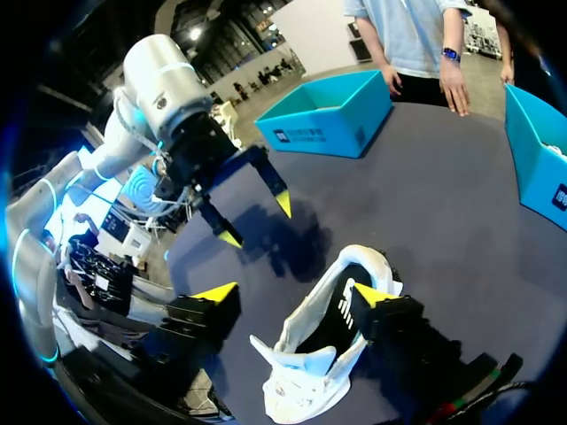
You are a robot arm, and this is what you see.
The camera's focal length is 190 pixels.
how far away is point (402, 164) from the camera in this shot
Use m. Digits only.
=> 0.350
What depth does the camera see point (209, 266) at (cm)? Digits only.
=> 48.6
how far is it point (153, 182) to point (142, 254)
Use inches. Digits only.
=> 89.2
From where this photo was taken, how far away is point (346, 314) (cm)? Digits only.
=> 19.8
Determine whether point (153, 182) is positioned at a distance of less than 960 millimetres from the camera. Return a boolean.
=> False
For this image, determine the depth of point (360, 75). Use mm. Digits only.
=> 453
